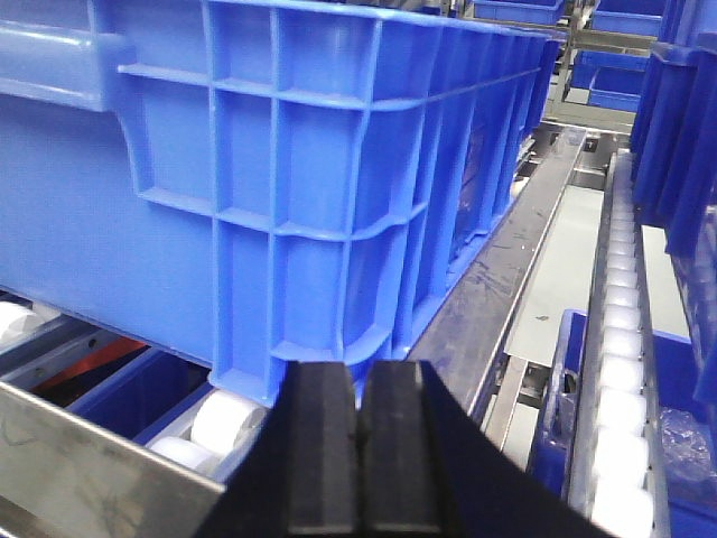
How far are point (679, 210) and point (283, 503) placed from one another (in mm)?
476

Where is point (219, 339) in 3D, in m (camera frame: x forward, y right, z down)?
(0.238, -0.059, 0.038)

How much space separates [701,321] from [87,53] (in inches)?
13.61

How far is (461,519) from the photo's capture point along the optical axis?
0.210 feet

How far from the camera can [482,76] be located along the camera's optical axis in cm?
31.2

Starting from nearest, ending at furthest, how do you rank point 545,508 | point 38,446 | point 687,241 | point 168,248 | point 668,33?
point 545,508, point 38,446, point 168,248, point 687,241, point 668,33

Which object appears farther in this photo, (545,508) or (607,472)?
(607,472)

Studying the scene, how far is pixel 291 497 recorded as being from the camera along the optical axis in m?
0.071

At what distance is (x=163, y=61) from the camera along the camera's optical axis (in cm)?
20.4

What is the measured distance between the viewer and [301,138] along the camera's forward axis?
19.3 centimetres

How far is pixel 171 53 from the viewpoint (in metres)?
0.201

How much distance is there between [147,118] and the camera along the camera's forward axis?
21.8 cm

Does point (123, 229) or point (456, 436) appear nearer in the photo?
point (456, 436)

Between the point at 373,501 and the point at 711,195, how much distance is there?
410mm

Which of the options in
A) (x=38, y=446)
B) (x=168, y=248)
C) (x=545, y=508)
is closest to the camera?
(x=545, y=508)

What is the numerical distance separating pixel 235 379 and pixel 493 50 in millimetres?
229

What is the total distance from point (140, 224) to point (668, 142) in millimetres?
528

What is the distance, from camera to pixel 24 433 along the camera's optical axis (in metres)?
0.207

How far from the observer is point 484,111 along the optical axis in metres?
0.349

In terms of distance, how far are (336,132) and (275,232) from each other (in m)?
0.044

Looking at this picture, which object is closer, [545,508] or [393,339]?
[545,508]

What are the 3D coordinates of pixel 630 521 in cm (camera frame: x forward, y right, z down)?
(22.4, 11.0, 10.9)

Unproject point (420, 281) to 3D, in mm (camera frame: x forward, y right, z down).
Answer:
(315, 36, 18)
